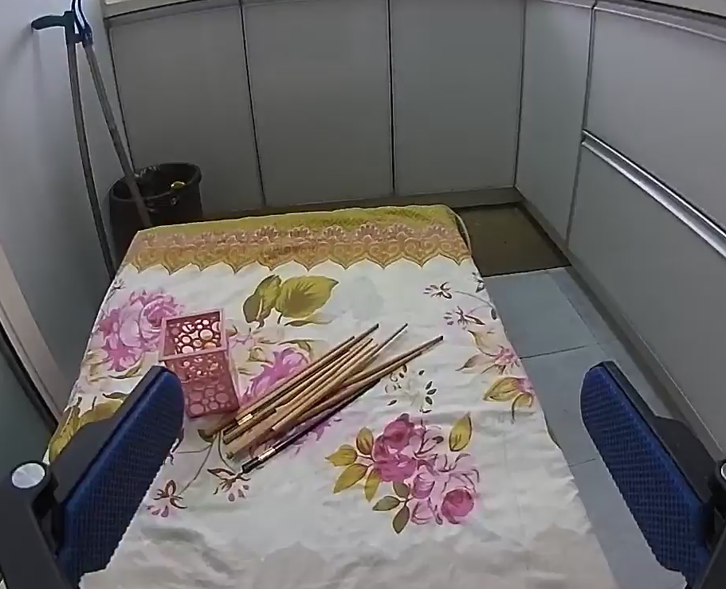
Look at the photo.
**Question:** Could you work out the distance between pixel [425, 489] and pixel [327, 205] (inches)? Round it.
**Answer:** 45in.

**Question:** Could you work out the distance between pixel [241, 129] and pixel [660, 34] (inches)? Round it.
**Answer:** 43in.

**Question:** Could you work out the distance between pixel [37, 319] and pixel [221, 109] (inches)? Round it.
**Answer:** 31in.

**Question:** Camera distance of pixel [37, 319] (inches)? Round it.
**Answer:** 32in.

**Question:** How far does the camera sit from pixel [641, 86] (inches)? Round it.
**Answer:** 30in.

